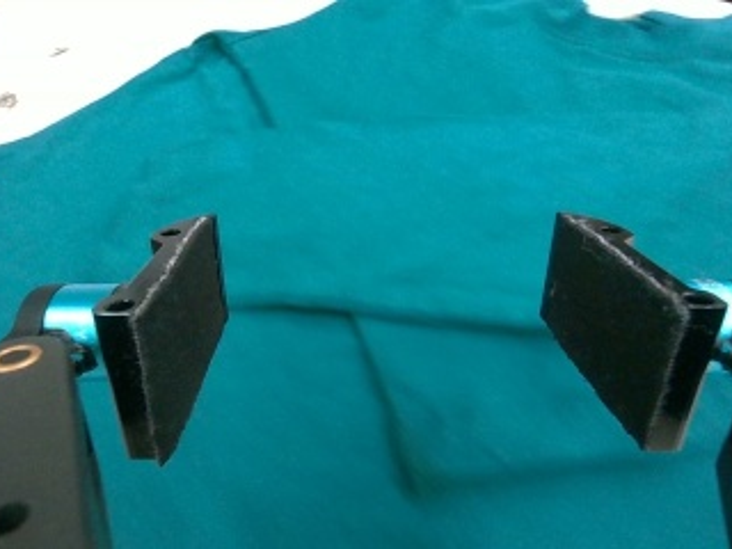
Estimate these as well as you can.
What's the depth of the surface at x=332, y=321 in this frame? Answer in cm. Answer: 18.4 centimetres
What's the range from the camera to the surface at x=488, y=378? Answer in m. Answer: 0.166 metres
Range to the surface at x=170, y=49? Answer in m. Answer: 0.334 metres
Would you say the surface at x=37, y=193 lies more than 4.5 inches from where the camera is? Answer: Yes
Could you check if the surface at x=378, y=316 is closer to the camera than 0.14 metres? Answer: No
